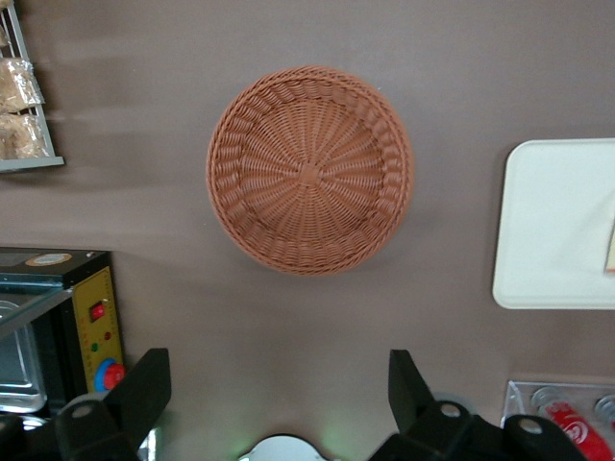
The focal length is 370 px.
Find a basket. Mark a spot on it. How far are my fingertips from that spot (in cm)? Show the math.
Where the fingertips would meet: at (282, 354), depth ≈ 16.3 cm
Basket: at (310, 162), depth ≈ 56.2 cm
Forward = object depth − fingertip depth = 56.2 − 16.3 = 39.9 cm
Right of the fingertips ≈ 1.3 cm
Down from the fingertips ≈ -16.2 cm
Total distance = √(forward² + right² + down²) = √(39.9² + 1.3² + (-16.2)²) = 43.1 cm
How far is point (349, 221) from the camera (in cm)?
57.9
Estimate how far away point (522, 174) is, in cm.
55.1
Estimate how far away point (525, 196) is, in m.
0.559
